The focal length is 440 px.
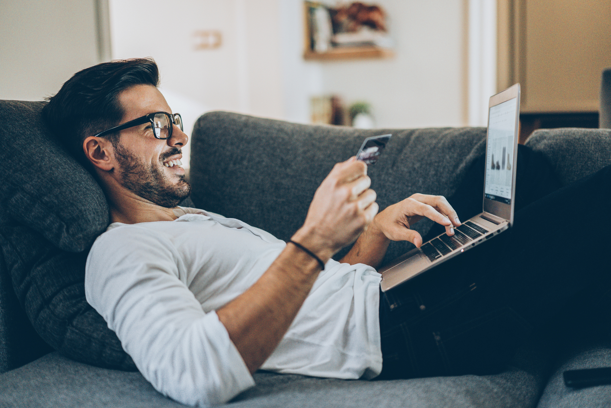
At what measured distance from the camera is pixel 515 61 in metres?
3.00

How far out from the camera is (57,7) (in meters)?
2.04

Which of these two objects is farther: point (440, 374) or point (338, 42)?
point (338, 42)

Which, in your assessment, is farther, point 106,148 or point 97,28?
point 97,28

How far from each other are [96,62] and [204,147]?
1268 millimetres

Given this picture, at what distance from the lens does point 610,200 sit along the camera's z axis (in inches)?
33.4

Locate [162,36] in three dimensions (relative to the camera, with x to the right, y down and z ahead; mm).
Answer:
(-1097, -1286, 3361)

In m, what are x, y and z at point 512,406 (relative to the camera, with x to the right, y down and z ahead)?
(0.36, 0.35, 0.76)

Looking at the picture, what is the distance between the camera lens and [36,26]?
6.37ft

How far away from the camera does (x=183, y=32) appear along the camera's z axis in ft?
11.3

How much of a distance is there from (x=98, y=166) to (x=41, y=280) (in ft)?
0.97

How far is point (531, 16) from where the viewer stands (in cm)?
288

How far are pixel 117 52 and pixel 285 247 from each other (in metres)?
2.94

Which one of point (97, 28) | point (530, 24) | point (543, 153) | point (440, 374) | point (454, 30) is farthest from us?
point (454, 30)

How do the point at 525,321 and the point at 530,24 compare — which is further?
the point at 530,24

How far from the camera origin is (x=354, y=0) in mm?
3574

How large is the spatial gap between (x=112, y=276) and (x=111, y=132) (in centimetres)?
44

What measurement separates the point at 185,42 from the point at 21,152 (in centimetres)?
283

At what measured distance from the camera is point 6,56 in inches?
70.5

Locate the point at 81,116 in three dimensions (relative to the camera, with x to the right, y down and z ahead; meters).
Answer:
(-0.54, -0.21, 1.05)

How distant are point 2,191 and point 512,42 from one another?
3.14 m

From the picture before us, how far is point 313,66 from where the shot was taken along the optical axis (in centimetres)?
376

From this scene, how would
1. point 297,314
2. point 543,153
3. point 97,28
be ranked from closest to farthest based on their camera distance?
point 297,314
point 543,153
point 97,28
